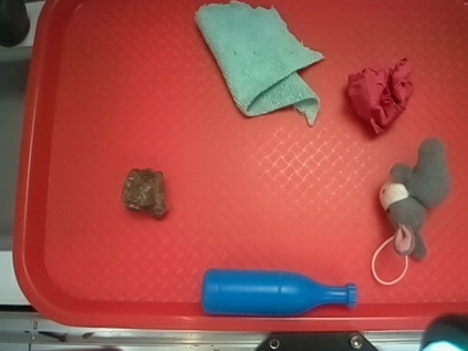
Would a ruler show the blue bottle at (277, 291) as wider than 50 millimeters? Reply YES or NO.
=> NO
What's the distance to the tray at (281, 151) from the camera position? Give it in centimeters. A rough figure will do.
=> 29 centimeters
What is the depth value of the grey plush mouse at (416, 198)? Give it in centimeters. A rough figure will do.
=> 26 centimeters
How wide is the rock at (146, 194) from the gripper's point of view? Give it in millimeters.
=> 31 millimeters
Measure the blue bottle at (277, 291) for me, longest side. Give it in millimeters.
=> 112 millimeters
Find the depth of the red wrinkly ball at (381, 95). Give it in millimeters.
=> 270 millimeters
